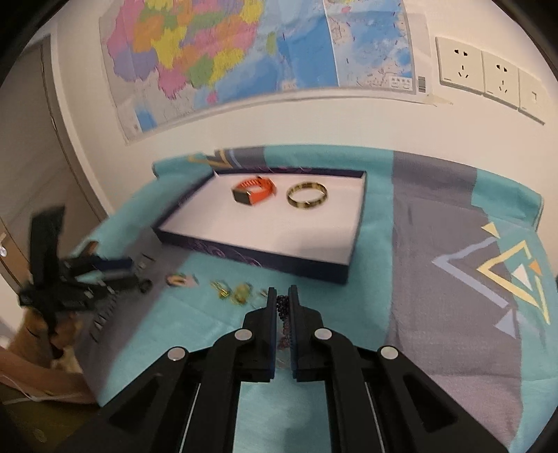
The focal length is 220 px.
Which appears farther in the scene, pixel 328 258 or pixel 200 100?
pixel 200 100

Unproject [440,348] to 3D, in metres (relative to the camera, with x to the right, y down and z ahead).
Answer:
(0.137, 0.092, 0.127)

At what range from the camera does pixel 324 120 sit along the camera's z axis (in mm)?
340

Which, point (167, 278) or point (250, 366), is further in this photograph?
point (167, 278)

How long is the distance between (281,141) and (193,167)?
267 millimetres

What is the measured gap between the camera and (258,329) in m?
0.082

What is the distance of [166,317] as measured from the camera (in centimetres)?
20.8

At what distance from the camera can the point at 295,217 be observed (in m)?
0.289

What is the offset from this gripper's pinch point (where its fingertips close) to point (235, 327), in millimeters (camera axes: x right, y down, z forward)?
(-45, 47, 60)

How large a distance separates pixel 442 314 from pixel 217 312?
223 millimetres

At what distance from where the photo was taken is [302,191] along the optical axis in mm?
333

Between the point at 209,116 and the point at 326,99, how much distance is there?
0.279m

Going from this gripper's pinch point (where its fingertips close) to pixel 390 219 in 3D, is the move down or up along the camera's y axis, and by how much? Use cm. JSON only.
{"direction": "up", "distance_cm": 6.5}

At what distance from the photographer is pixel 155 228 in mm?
293

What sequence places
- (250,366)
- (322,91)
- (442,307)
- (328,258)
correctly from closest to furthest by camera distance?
(250,366) → (442,307) → (328,258) → (322,91)

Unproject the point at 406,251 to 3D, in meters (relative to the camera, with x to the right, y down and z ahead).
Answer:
(0.142, 0.012, 0.212)

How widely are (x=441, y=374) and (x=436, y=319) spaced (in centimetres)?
5.3

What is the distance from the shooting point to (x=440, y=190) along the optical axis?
0.297 metres

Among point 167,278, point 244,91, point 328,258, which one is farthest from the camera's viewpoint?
point 244,91

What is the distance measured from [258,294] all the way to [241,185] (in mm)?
216

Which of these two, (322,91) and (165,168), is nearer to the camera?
(322,91)

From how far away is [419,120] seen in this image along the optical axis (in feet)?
0.855

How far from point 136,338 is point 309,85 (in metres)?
0.461

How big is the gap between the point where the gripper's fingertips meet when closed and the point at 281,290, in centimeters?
8.3

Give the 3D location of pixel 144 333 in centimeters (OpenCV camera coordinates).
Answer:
(-15.7, 10.7, 19.5)

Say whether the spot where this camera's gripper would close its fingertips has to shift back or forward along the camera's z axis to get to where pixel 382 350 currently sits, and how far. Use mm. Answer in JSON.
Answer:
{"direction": "back", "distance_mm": 67}

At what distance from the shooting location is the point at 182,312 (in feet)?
0.694
